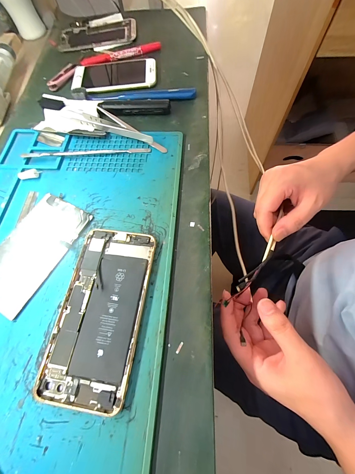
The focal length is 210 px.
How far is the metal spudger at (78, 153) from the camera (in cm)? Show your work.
Edge pixels: (21, 155), (151, 150)
Actual span across the line of sight ~ 17.3 cm
Span in pixels = sqrt((151 - 21)**2 + (155 - 150)**2) = 130 px
Distance from the camera = focal length * actual span / span in pixels = 210 * 17.3 / 130 = 27.9 cm
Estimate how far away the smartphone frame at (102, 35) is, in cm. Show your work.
Edge pixels: (58, 42), (136, 30)
Actual span across the line of sight ~ 15.0 cm
Span in pixels = sqrt((136 - 58)**2 + (42 - 30)**2) = 79 px
Distance from the camera = focal length * actual span / span in pixels = 210 * 15.0 / 79 = 39.9 cm
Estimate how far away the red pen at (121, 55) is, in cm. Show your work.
Edge pixels: (79, 63), (161, 46)
Actual span across the line of sight ~ 14.4 cm
Span in pixels = sqrt((161 - 79)**2 + (63 - 46)**2) = 84 px
Distance from the camera = focal length * actual span / span in pixels = 210 * 14.4 / 84 = 36.0 cm
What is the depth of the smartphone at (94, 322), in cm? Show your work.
Edge pixels: (116, 231), (76, 409)
Actual span across the line of sight ~ 17.5 cm
Span in pixels = sqrt((116 - 76)**2 + (409 - 231)**2) = 182 px
Distance from the camera = focal length * actual span / span in pixels = 210 * 17.5 / 182 = 20.2 cm
